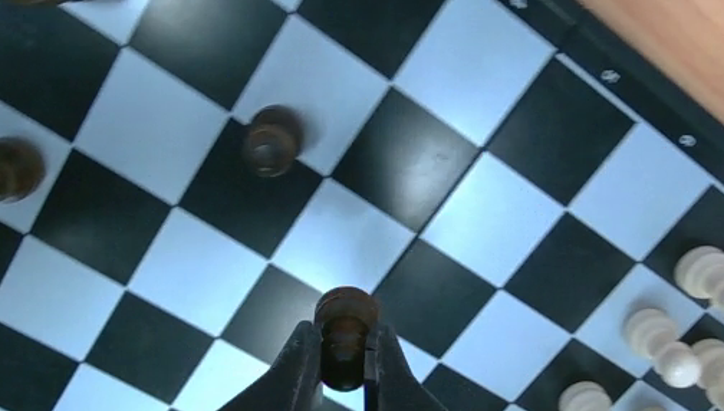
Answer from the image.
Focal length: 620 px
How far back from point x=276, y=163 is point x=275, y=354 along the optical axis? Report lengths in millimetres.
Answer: ~43 mm.
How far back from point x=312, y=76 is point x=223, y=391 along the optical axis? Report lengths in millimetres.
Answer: ~30 mm.
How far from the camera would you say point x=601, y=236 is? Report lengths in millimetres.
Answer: ~188 mm.
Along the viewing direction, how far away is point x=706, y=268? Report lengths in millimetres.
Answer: ~183 mm.
